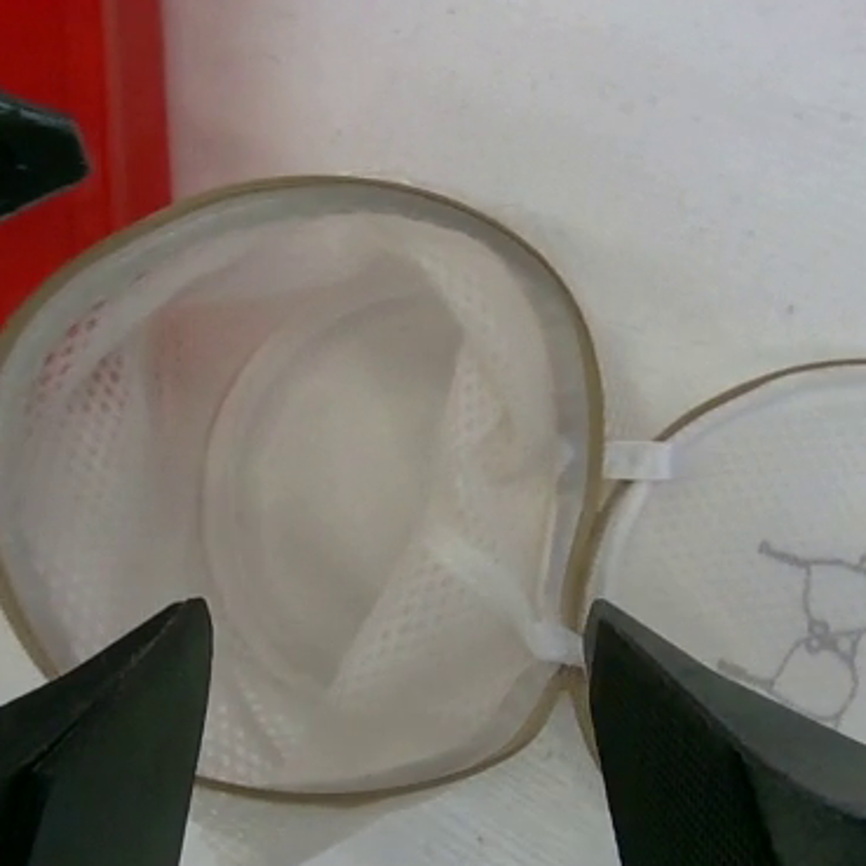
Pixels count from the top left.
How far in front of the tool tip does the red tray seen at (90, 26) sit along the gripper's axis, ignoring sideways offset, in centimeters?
20.9
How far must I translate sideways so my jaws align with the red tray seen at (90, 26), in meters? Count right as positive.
-0.095
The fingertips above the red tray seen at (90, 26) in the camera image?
no
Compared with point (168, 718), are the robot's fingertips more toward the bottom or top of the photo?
top
